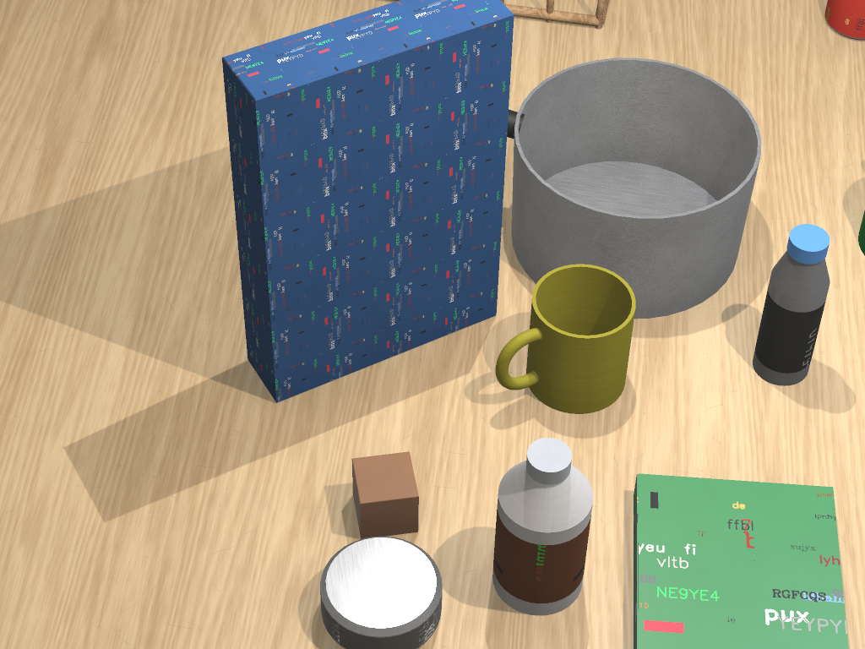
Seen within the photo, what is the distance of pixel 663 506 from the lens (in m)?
1.32

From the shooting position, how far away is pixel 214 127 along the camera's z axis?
164.6 cm

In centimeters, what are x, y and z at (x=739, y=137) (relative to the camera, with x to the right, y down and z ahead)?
(25.6, -15.6, 151.5)

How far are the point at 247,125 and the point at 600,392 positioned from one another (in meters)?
0.36

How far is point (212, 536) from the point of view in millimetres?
1328

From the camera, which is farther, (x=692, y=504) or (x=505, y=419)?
(x=505, y=419)

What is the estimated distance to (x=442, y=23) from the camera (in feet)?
4.13

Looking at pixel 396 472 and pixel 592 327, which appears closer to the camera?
pixel 396 472

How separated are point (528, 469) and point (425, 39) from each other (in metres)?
0.30

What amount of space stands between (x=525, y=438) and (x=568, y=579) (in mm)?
164

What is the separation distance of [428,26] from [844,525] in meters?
0.48

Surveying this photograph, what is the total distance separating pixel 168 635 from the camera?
49.93 inches

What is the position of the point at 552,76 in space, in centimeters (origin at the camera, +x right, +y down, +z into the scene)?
(10.1, -20.8, 152.1)

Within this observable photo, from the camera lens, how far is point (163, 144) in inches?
64.08

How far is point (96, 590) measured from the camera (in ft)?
4.24

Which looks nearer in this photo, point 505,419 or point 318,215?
point 318,215

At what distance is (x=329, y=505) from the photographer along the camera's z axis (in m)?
1.35
